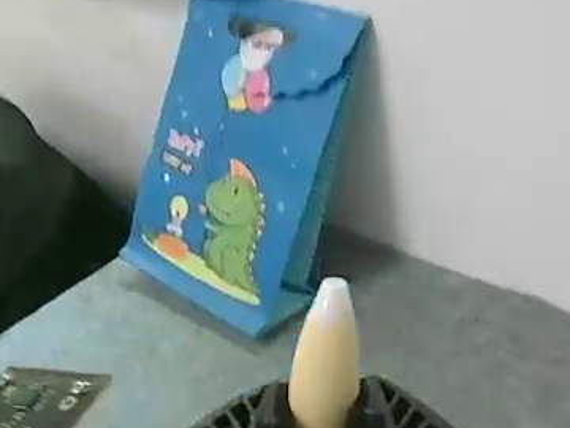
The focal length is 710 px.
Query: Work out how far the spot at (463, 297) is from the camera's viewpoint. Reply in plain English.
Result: Roughly 0.562 metres.
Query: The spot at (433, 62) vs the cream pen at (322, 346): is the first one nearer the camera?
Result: No
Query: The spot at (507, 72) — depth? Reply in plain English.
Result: The spot at (507, 72) sits about 0.521 metres away.
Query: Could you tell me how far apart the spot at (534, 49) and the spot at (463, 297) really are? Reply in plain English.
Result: 0.197 metres or so.
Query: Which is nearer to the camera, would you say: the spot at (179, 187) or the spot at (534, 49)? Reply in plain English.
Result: The spot at (534, 49) is closest.
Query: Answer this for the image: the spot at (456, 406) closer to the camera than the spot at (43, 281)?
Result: Yes
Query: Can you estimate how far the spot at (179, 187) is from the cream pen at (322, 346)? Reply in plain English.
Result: That's roughly 0.597 metres.
